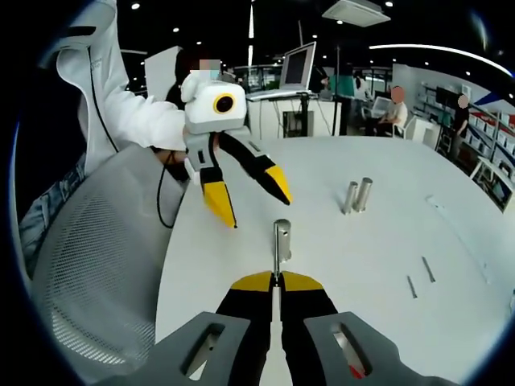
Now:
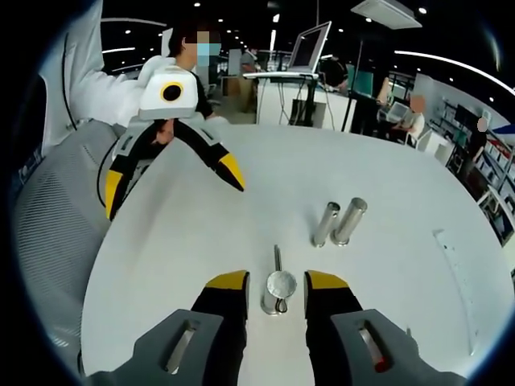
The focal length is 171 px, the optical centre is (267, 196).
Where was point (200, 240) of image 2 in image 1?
[268, 225]
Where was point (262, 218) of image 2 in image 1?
[305, 204]
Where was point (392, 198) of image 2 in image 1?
[387, 179]
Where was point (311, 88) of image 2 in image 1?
[304, 102]
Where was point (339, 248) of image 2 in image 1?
[360, 214]
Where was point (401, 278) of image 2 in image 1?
[407, 227]
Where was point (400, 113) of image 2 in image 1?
[383, 107]
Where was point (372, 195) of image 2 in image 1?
[373, 179]
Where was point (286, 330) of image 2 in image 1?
[346, 265]
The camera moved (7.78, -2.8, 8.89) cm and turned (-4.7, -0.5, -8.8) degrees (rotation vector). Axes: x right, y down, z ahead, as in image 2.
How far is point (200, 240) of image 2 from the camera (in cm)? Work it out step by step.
Match in image 1: (268, 225)
Lens distortion: too large to triangulate
Depth by eye ≈ 18.7 cm
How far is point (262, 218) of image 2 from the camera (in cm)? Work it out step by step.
Match in image 1: (305, 204)
Lens distortion: small
Without the rotation = (305, 204) rotated by (4.7, 0.5, 8.8) degrees = (306, 196)
Disparity in x = 306 - 262 = 44 px
Pixels from centre = 306 - 267 = 39 px
Depth = (focal length * move right - pixels from centre * move ahead) / disparity = (171 * 7.78 - 39 * 8.89) / 44 = (1330.38 - 346.71) / 44 = 983.67 / 44 = 22.4 cm
